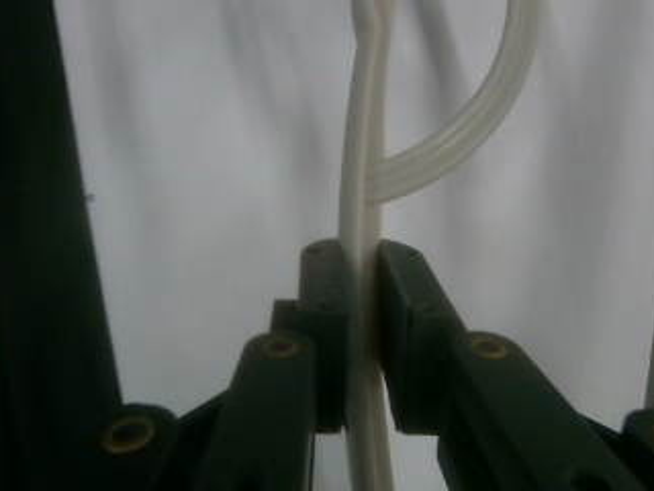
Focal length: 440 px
Input: Depth reading at the pale bar located at (364, 307)?
[A] 10.1 cm
[B] 14.7 cm
Output: [A]
Input: Please compute the straight-line distance between the pale bar located at (364, 307) and the point at (383, 41).
[A] 25.8 cm
[B] 16.6 cm
[C] 6.9 cm
[D] 10.8 cm
Output: [D]
Input: Tell me the distance from the viewpoint to the point at (117, 58).
[A] 12.2 cm
[B] 17.5 cm
[C] 24.9 cm
Output: [B]
